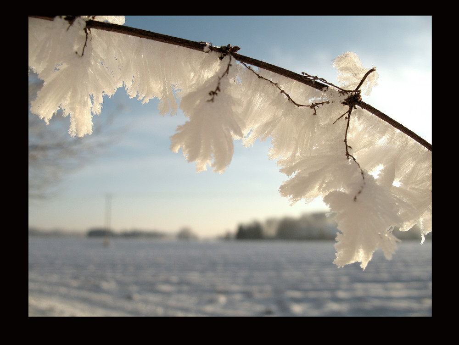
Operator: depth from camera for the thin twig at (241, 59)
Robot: ~15.5 centimeters.
